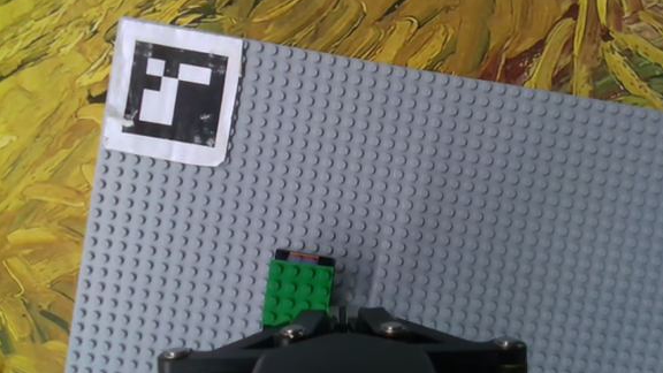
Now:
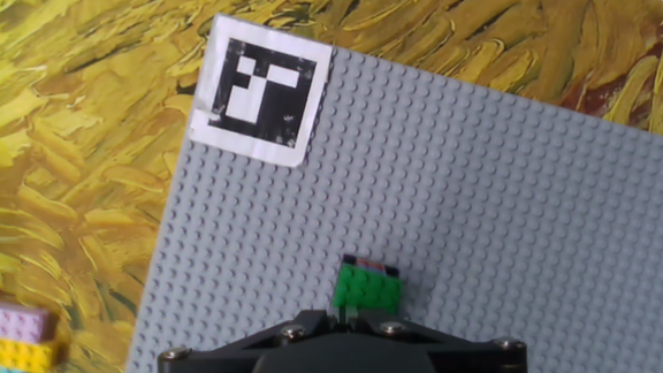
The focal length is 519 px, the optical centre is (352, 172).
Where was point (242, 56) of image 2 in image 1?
[150, 58]
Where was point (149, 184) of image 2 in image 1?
[69, 199]
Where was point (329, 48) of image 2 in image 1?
[240, 42]
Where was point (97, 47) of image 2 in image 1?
[2, 64]
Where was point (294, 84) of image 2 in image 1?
[207, 81]
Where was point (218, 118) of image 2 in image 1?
[131, 123]
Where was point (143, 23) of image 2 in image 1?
[47, 35]
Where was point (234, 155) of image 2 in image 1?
[152, 161]
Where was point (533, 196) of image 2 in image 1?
[462, 171]
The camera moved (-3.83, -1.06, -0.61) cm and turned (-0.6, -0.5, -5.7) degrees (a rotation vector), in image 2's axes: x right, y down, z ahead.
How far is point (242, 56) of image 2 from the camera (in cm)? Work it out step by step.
Match in image 1: (150, 58)
Lens distortion: small
Without the rotation = (150, 58) rotated by (0.6, 0.5, 5.7) degrees = (167, 33)
Disparity in x = 167 − 242 = -75 px
Pixels from centre = 167 − 352 = -185 px
Depth = (focal length × move right − pixels from centre × move ahead) ÷ disparity = (519 × (-3.83) − (-185) × (-0.61)) ÷ (-75) = (-1987.77 − 112.85) ÷ (-75) = -2100.62 ÷ (-75) = 28.0 cm
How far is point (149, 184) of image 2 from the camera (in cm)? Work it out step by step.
Match in image 1: (69, 199)
Lens distortion: small
Without the rotation = (69, 199) rotated by (0.6, 0.5, 5.7) degrees = (74, 166)
Disparity in x = 74 − 149 = -75 px
Pixels from centre = 74 − 352 = -278 px
Depth = (focal length × move right − pixels from centre × move ahead) ÷ disparity = (519 × (-3.83) − (-278) × (-0.61)) ÷ (-75) = (-1987.77 − 169.58) ÷ (-75) = -2157.35 ÷ (-75) = 28.8 cm
